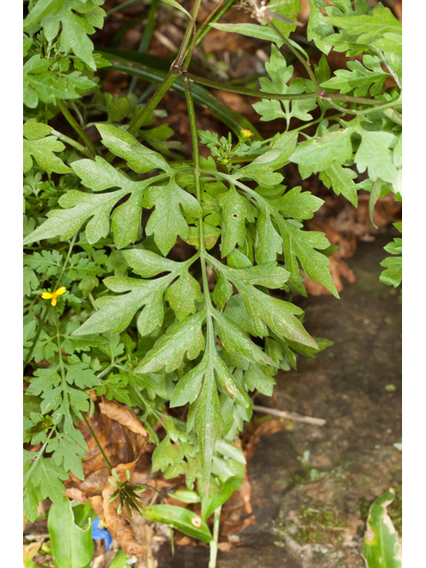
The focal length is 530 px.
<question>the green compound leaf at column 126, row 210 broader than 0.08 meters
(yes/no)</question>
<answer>no</answer>
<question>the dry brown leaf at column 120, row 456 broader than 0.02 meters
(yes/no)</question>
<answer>yes</answer>
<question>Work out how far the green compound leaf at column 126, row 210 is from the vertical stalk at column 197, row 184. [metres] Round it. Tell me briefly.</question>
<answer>roughly 0.03 meters</answer>
